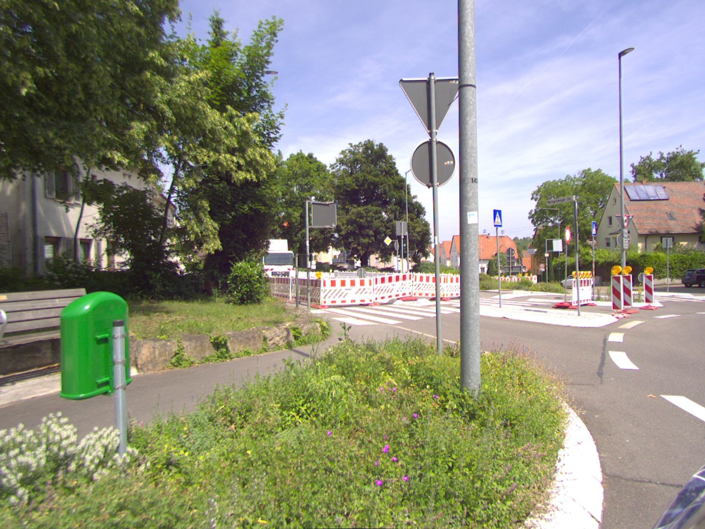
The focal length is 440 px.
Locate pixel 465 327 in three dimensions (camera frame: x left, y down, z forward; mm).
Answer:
(-2738, 1475, 10650)

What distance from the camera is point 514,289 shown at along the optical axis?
22.5m

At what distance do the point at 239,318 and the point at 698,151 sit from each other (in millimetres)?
79854

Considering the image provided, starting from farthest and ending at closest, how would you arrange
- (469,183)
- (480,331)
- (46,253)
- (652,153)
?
(652,153) > (46,253) > (480,331) > (469,183)

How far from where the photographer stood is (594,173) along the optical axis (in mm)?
60773

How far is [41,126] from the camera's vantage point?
5.94 m

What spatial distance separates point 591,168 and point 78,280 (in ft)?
222

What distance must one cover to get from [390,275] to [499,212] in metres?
4.95

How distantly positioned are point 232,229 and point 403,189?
3270cm

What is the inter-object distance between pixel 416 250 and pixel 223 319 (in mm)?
36651

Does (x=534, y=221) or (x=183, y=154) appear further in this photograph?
(x=534, y=221)

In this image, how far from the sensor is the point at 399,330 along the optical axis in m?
9.40

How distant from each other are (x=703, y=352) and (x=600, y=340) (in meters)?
1.62

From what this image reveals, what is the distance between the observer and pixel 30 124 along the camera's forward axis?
5.49m

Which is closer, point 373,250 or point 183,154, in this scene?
point 183,154

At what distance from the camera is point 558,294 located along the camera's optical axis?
20890mm

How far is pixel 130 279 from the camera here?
1237 centimetres

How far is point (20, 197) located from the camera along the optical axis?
15.2 meters

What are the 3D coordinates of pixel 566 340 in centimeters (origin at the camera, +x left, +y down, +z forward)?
(-426, 145, 870)

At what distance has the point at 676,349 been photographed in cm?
765

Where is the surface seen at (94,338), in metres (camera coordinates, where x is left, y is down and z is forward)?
(3.68, 1.02, 6.29)

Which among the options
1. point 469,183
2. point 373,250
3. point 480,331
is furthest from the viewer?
point 373,250
